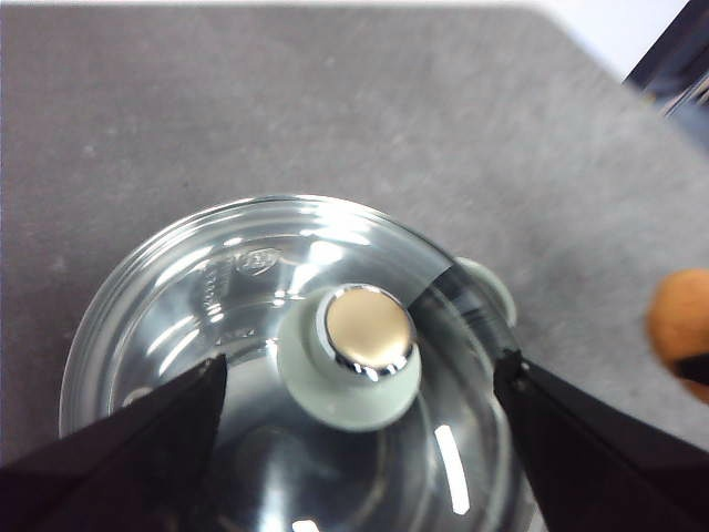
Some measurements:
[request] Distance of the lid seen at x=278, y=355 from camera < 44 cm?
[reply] Yes
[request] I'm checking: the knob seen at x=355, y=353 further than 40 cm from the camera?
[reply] No
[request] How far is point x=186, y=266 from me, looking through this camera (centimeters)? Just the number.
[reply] 28.6
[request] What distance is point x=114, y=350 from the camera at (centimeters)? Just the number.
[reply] 24.6
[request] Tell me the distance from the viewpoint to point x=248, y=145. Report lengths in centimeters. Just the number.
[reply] 53.1
